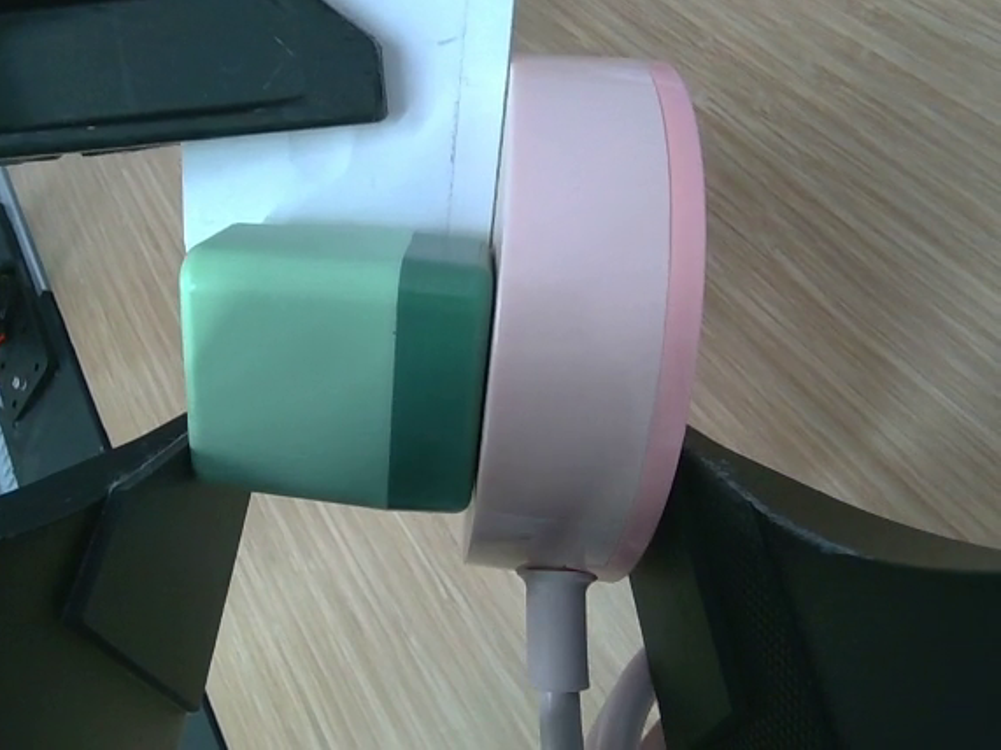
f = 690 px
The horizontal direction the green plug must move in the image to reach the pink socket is right.
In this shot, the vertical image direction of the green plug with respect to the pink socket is down.
